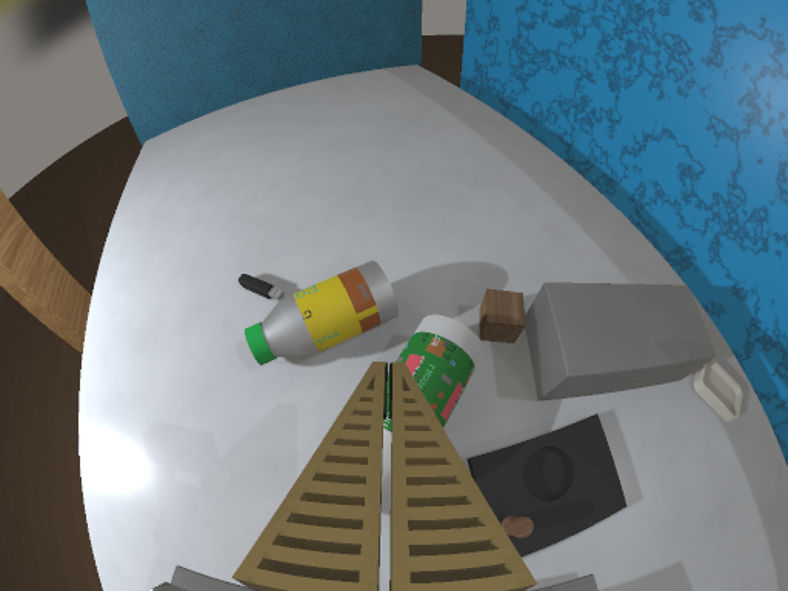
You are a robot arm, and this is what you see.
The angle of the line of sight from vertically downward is 34°.
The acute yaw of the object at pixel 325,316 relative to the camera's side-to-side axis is 28°.
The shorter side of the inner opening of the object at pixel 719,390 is 1.4 inches.
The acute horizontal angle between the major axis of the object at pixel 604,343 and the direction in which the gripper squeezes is 0°.
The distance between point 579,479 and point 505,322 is 5.1 inches.
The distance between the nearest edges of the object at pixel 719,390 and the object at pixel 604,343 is 0.8 inches.
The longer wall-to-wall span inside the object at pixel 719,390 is 2.6 inches.
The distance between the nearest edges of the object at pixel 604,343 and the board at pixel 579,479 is 0.7 inches.
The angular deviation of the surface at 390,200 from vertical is 90°.
